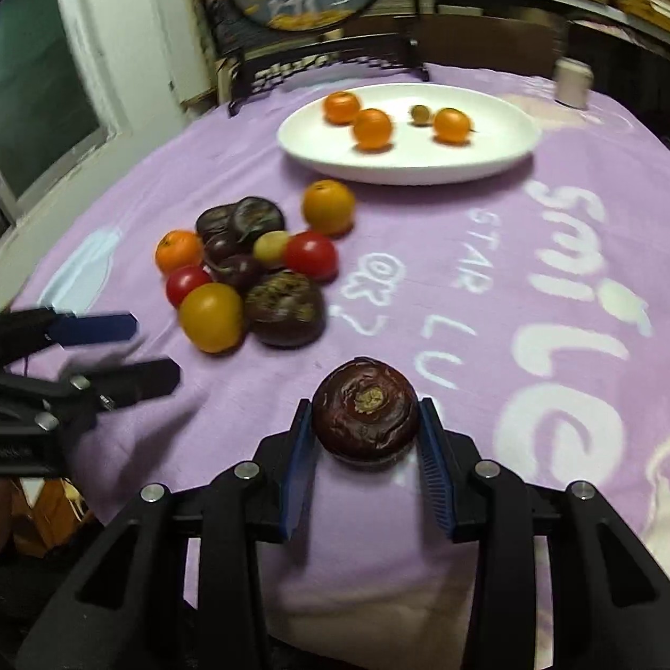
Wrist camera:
Question: Could you estimate how far the dark round fruit at pixel <365, 414> is from the camera (inches)? A rough figure will do. Use a full sentence.
Answer: The dark round fruit at pixel <365, 414> has a depth from the camera of 4 inches.

Question: The dark round fruit at pixel <365, 414> less wide than 4 inches?
Answer: yes

Question: Between the white plate at pixel <507, 135> and the red tomato at pixel <309, 252>, how far is it (inches)? A rough figure will do. Use a full sentence.
Answer: The estimated distance from the white plate at pixel <507, 135> to the red tomato at pixel <309, 252> is 10 inches.

